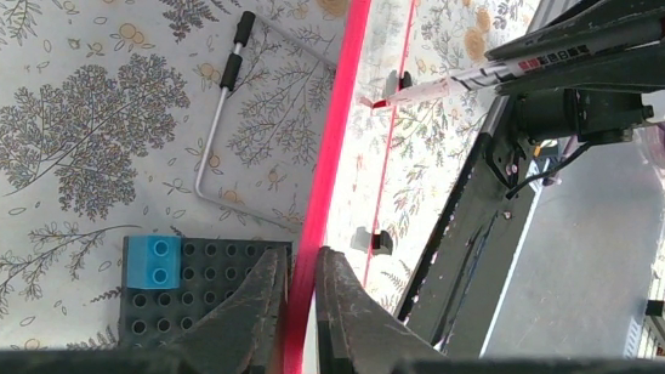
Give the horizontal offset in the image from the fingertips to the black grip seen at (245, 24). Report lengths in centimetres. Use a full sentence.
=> Centering the tool tip on the black grip seen at (245, 24) calls for a sideways translation of 5.0 centimetres left.
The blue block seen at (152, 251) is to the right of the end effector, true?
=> No.
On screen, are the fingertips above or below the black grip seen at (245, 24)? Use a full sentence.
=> In the image, the fingertips are below the black grip seen at (245, 24).
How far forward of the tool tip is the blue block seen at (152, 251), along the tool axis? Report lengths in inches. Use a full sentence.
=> The fingertips would draw level with the blue block seen at (152, 251) after a forward move of 3.7 inches.
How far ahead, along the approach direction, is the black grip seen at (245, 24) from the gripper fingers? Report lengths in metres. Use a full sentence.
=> The forward offset of the black grip seen at (245, 24) from the gripper's fingertips along the gripper's pointing direction is 0.274 metres.
